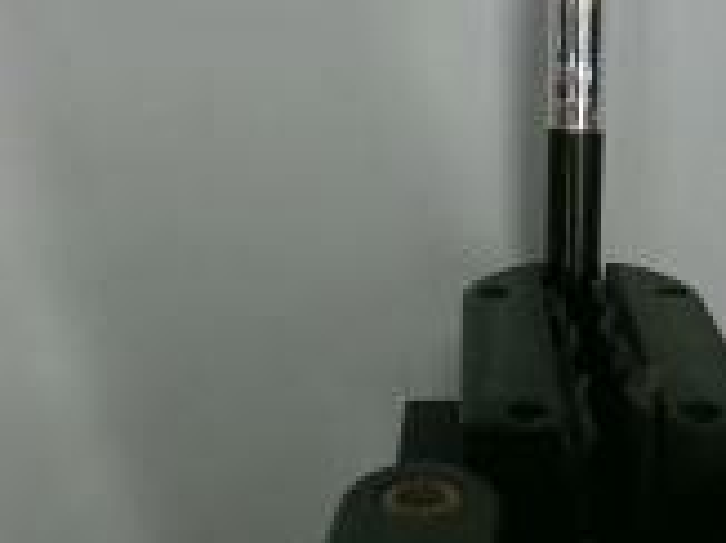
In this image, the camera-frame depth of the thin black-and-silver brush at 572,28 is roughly 10.8 centimetres.
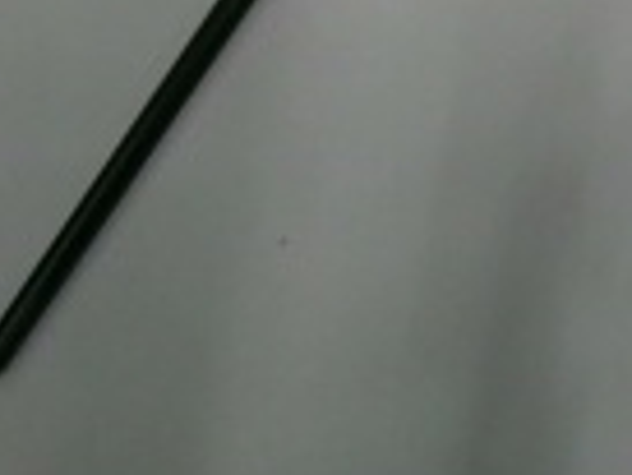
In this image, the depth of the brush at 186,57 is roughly 18.8 centimetres.
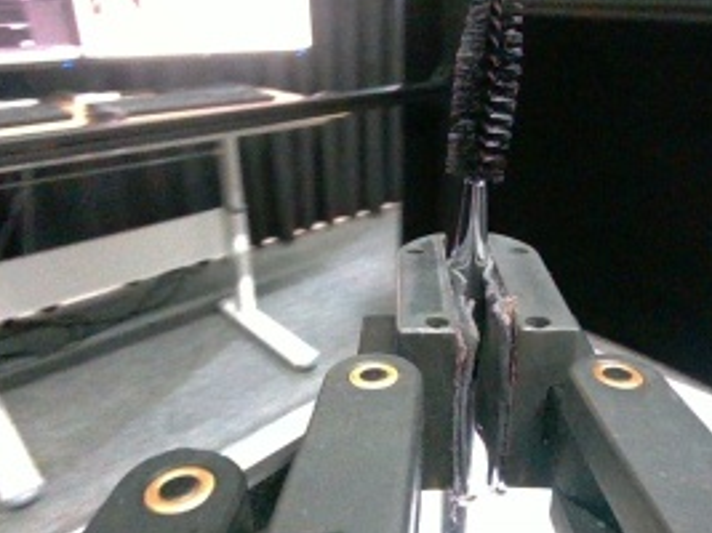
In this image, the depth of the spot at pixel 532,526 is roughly 42.7 centimetres.
